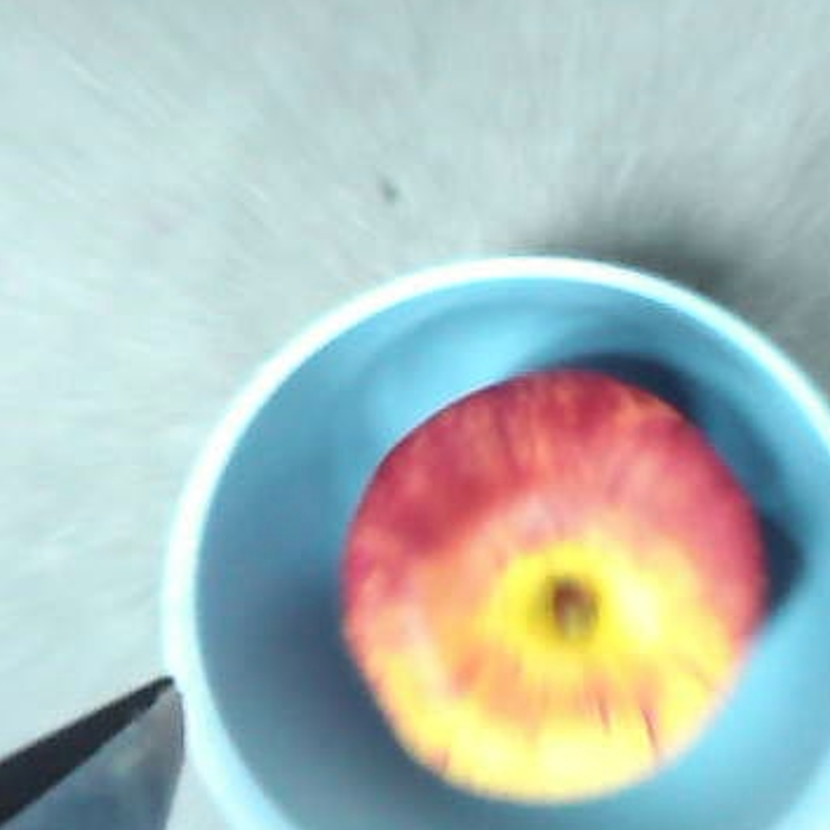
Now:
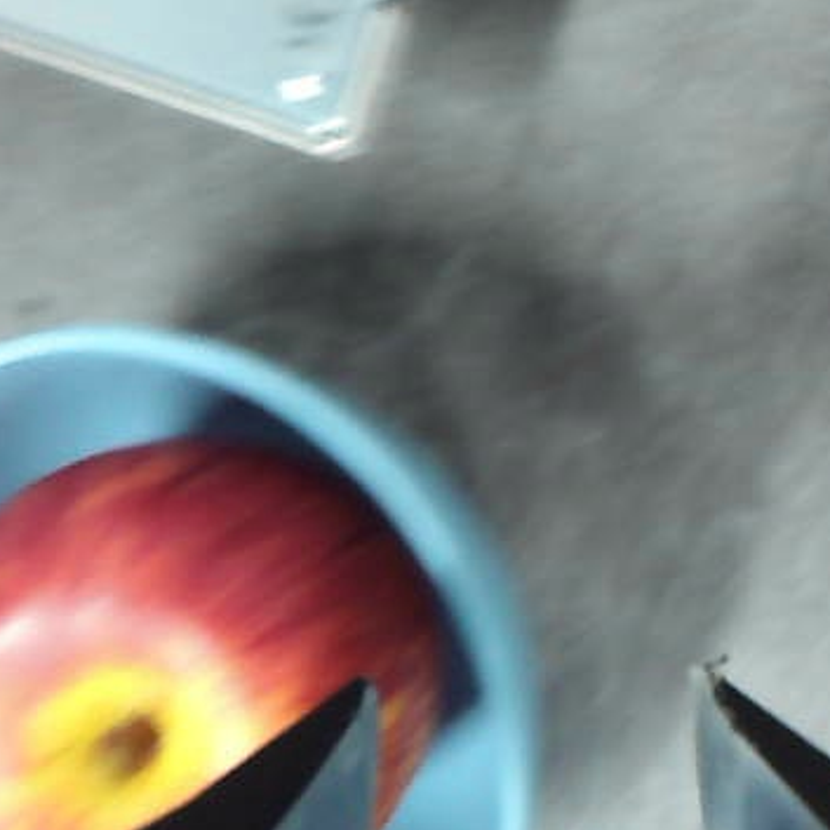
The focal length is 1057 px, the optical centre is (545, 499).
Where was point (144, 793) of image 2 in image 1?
[578, 663]
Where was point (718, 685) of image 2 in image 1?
on the gripper
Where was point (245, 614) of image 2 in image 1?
[726, 547]
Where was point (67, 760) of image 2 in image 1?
[524, 617]
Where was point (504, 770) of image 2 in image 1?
out of view
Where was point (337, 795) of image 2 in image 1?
on the gripper
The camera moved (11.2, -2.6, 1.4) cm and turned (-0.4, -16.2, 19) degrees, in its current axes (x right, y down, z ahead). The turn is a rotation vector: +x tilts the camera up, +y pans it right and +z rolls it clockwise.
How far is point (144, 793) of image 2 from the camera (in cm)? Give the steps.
Same point in image 1: (578, 663)
Lens distortion: small
Without the rotation = (578, 663) rotated by (0.4, 16.2, -19) degrees = (937, 593)
Disparity in x = 937 - 144 = 793 px
Pixels from centre = 937 - 545 = 392 px
Depth = (focal length × move right - pixels from centre × move ahead) / disparity = (1057 × 11.2 - 392 × 1.4) / 793 = (11838.4 - 548.8) / 793 = 11289.6 / 793 = 14.2 cm
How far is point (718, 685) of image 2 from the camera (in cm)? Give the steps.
Same point in image 1: it moves with the camera, so can't triangulate
Estimated depth ≈ 12.8 cm
